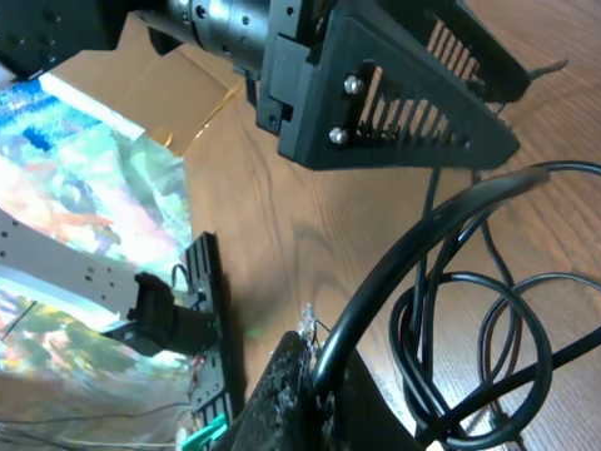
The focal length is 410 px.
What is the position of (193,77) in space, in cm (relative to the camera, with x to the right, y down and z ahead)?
(-24.0, -33.3, 91.3)

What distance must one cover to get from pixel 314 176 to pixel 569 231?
1.150 feet

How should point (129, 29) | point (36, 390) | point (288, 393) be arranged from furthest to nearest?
1. point (36, 390)
2. point (129, 29)
3. point (288, 393)

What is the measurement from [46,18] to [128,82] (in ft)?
2.516

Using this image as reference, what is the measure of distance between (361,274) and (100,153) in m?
0.780

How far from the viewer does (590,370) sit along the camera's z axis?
0.290 metres

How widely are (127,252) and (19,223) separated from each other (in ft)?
2.798

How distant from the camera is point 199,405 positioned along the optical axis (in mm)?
533

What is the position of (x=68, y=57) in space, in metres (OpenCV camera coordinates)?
(-0.114, -0.083, 0.201)

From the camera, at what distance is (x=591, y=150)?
351 millimetres

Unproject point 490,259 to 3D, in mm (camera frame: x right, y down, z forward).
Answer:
(177, 32, 374)

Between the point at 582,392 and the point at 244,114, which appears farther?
the point at 244,114

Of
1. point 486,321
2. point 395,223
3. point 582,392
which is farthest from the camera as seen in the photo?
point 395,223

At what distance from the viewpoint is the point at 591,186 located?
33.9 cm

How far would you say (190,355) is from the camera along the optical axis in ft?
1.850

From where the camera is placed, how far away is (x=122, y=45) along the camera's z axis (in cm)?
82.9

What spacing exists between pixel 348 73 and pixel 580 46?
38.5 centimetres

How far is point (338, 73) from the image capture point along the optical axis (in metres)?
0.144

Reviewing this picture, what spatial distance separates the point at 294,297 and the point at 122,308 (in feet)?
0.678

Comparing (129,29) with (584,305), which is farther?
(129,29)

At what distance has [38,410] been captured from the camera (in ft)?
4.734

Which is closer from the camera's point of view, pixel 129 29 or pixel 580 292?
pixel 580 292

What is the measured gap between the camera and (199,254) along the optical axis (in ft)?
2.330
